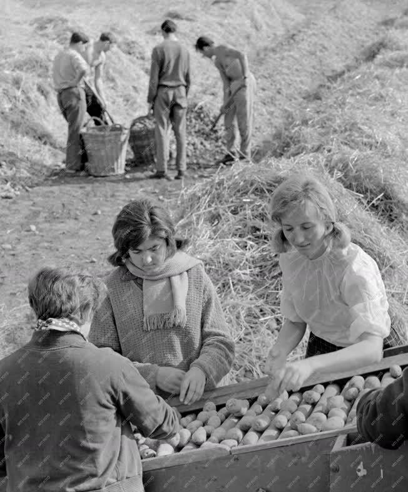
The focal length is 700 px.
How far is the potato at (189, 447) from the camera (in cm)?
253.3
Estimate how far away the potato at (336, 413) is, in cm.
245.0
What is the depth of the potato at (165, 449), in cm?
250.8
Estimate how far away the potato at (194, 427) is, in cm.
266.6
